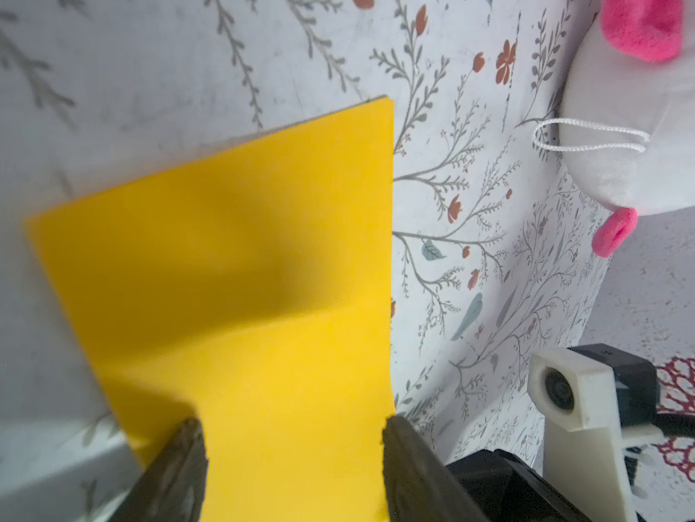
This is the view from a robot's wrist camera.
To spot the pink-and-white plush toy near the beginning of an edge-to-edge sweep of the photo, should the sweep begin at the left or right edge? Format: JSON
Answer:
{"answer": "right"}
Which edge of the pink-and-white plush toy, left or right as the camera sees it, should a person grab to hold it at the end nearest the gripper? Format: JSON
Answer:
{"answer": "left"}
